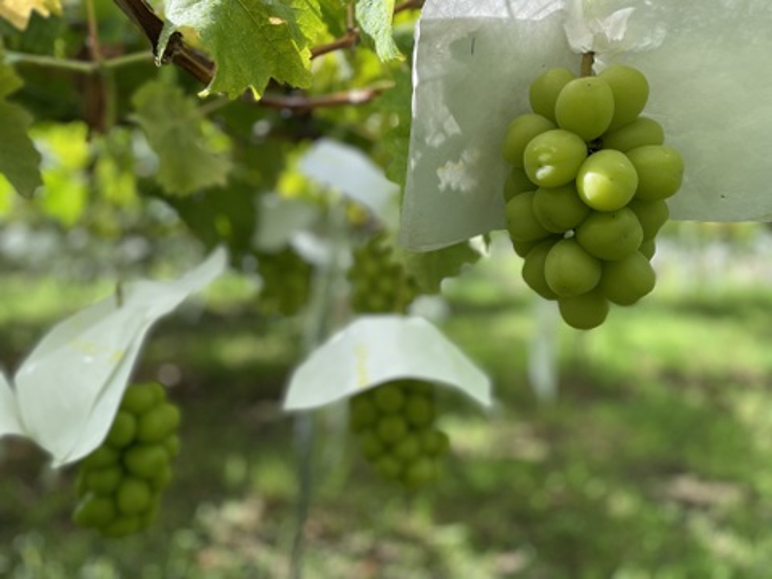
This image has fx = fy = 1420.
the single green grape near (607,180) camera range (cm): 81.7
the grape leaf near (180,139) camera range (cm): 127.1
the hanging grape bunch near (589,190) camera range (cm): 82.3
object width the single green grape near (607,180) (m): 0.034
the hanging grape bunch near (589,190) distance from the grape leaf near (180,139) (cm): 54.6
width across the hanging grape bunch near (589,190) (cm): 10.2
